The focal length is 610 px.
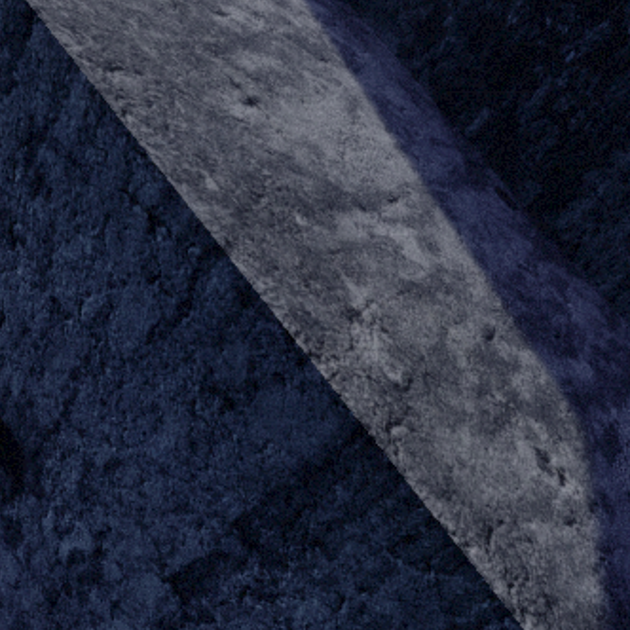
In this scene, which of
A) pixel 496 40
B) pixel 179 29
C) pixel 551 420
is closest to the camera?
pixel 551 420

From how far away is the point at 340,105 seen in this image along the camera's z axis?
115 inches

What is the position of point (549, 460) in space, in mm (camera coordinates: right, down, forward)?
(814, 504, 1964)

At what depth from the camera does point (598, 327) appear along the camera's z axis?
3036 millimetres

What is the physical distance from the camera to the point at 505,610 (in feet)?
4.69

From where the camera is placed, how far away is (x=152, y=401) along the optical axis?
6.96ft

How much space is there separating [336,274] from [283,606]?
1098 mm

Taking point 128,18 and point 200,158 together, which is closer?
point 200,158

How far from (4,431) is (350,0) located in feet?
10.5

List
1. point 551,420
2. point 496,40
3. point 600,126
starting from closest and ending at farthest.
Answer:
point 551,420 < point 600,126 < point 496,40

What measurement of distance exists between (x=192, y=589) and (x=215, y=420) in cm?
75

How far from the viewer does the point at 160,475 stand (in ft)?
7.21

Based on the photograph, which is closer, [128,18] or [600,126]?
[128,18]

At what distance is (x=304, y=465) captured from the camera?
175 centimetres

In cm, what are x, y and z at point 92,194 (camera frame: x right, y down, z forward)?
(-66, -36, 206)

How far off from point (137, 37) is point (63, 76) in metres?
0.37

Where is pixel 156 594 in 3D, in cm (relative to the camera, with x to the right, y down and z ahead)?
(-60, 110, 240)

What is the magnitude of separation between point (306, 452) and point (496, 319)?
1094mm

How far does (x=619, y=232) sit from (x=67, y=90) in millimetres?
2766

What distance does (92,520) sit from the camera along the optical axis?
2554 millimetres

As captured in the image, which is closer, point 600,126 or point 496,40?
point 600,126

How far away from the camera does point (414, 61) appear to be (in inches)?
153

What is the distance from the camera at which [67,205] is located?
2.15 m
